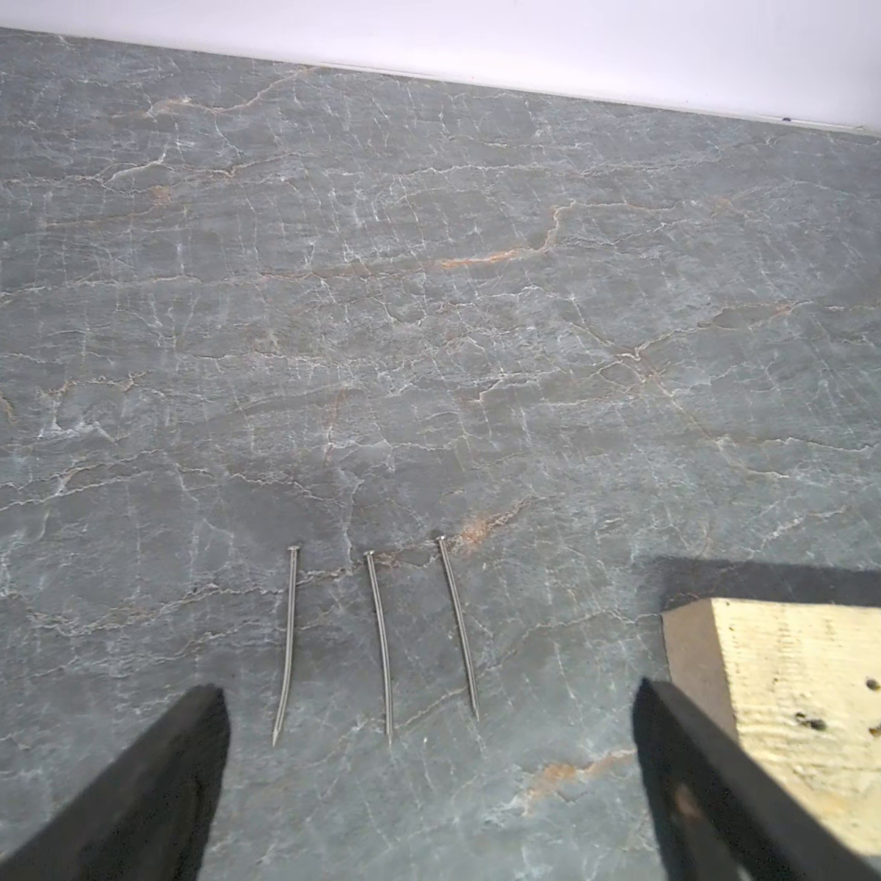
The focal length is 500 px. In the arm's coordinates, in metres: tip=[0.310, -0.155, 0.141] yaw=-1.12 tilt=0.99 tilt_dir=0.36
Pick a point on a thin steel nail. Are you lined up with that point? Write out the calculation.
Thin steel nail: pixel (437, 537)
Spot straight below the gripper: (379, 725)
Error right in the picture ≈ 0.025 m
Error up in the picture ≈ 0.075 m
Picture right, in the arm's axes = (cos(yaw), sin(yaw)) = (cos(-1.12), sin(-1.12)) = (0.436, -0.900)
Picture up, in the arm's axes = (-sin(yaw), cos(yaw)) = (0.900, 0.436)
Move = error right × picture right + error up × picture up = 0.025 × (0.436, -0.900) + 0.075 × (0.900, 0.436) = (0.078, 0.010) m
Goal = tip + move = (0.310, -0.155) + (0.078, 0.010) = (0.388, -0.145) m
Length of the move = √(0.078² + 0.010²) = 0.079 m
Lined up (within 0.02 m)? 0.079 ≥ 0.02, so no
